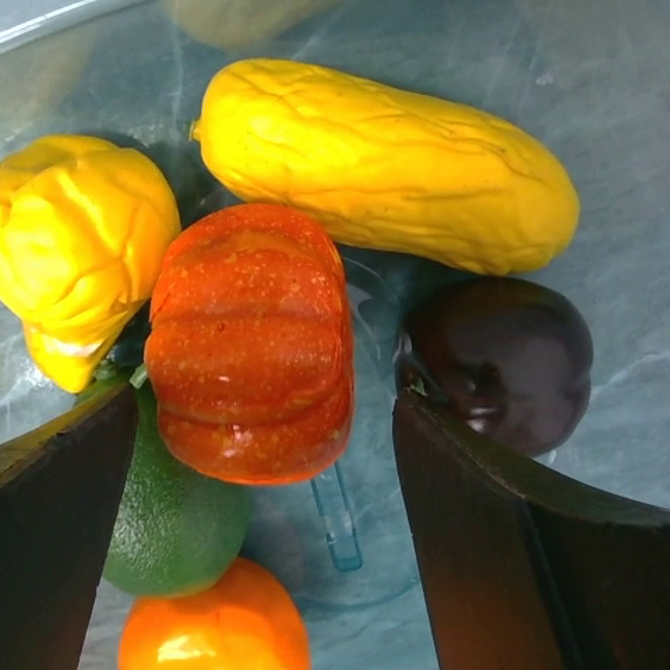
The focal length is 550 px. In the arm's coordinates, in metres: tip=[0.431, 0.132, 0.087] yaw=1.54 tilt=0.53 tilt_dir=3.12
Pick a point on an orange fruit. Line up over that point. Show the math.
Orange fruit: at (239, 624)
Where the gripper would land: (260, 400)
Offset right in the image ≈ -0.012 m
Offset up in the image ≈ -0.108 m
Image right, in the arm's axes = (cos(yaw), sin(yaw)) = (cos(1.54), sin(1.54)) = (0.031, 1.000)
Image up, in the arm's axes = (-sin(yaw), cos(yaw)) = (-1.000, 0.031)
Move = offset right × image right + offset up × image up = -0.012 × (0.031, 1.000) + (-0.108) × (-1.000, 0.031) = (0.108, -0.015) m
Target = tip + move = (0.431, 0.132) + (0.108, -0.015) = (0.539, 0.117) m
Length of the move = √(0.108² + (-0.015)²) = 0.109 m
Lined up already (within 0.02 m)? 0.109 ≥ 0.02, so no
